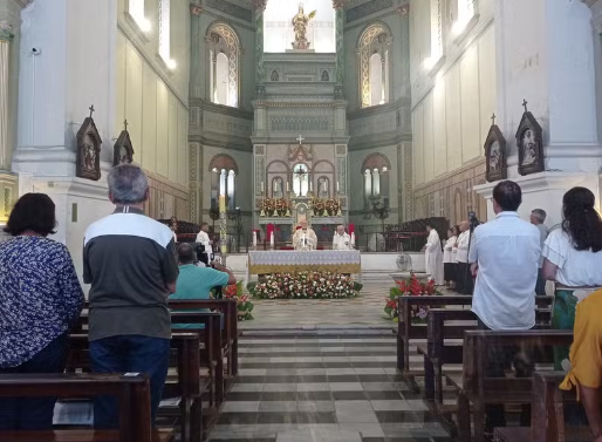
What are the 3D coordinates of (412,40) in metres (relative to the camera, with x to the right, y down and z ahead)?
(4.43, -7.15, 24.31)

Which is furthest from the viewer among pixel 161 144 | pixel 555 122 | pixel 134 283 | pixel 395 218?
pixel 395 218

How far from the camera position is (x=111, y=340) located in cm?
315

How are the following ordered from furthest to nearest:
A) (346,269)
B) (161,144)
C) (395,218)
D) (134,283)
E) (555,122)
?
(395,218)
(161,144)
(346,269)
(555,122)
(134,283)

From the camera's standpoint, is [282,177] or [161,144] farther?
[282,177]

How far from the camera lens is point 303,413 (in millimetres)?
5136

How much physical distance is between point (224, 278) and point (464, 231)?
8.54 meters

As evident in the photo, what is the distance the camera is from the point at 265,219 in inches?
874

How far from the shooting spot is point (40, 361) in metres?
3.16

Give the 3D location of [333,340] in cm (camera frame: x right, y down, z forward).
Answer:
(45, 166, 864)

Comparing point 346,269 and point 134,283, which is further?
point 346,269

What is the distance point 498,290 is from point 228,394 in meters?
2.83

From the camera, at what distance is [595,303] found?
2.10m

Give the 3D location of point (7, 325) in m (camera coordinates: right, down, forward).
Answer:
(-1.47, 0.52, 3.13)

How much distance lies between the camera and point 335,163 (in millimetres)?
25241

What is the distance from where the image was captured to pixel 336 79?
2594 centimetres

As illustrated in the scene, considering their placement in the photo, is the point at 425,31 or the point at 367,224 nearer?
the point at 425,31

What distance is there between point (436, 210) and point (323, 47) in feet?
36.7

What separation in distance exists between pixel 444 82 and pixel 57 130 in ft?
40.7

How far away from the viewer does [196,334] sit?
13.3ft

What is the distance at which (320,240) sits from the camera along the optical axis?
77.7 feet

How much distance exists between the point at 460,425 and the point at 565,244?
145 cm

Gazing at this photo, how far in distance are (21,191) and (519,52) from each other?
9451mm
